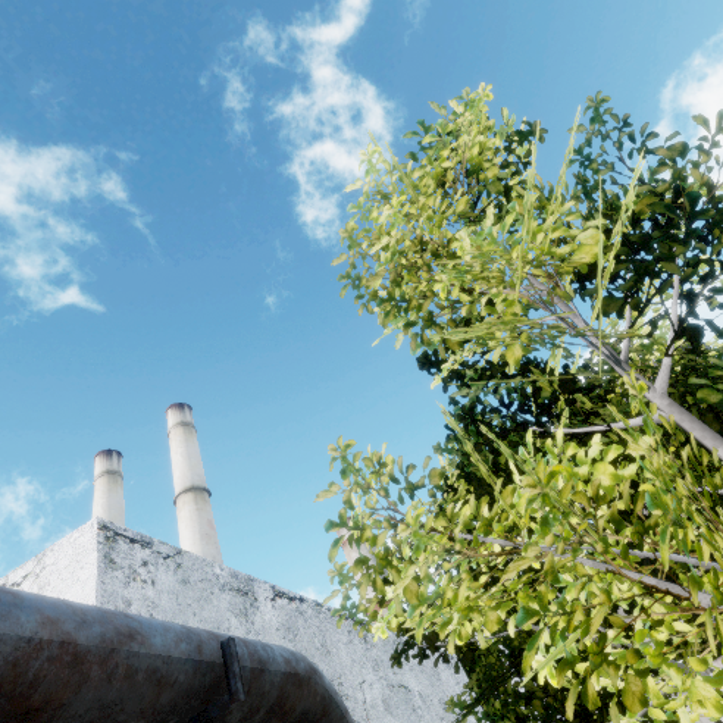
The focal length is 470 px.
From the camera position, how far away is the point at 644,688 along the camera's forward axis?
2.61 meters

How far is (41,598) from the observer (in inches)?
93.1

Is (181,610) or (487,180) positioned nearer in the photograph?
(487,180)

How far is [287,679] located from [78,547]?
3.67 m

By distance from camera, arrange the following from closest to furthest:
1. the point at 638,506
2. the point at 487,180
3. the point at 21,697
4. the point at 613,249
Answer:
the point at 21,697
the point at 638,506
the point at 613,249
the point at 487,180

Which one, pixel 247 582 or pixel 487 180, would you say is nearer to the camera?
pixel 487 180

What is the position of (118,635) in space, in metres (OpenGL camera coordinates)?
(-1.31, -1.48, -2.56)

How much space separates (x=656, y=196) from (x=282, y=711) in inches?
213

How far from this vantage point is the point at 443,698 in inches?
571

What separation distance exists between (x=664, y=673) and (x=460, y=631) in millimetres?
1366

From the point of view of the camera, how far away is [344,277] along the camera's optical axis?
5263 mm

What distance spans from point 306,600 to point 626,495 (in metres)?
8.99

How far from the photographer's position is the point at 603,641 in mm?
2520

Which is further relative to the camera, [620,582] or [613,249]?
[613,249]

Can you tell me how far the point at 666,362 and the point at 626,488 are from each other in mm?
1900

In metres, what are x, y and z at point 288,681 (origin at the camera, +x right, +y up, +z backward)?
(-0.58, -2.56, -3.76)

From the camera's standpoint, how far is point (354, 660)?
1046 centimetres

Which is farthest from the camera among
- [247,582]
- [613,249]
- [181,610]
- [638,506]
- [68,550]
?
[247,582]

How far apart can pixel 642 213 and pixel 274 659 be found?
4.77 meters

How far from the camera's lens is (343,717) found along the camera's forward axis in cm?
415

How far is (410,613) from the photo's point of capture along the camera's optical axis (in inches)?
104

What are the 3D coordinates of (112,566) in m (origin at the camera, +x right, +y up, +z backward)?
(-3.07, -2.53, -5.85)

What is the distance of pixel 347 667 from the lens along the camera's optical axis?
9930mm
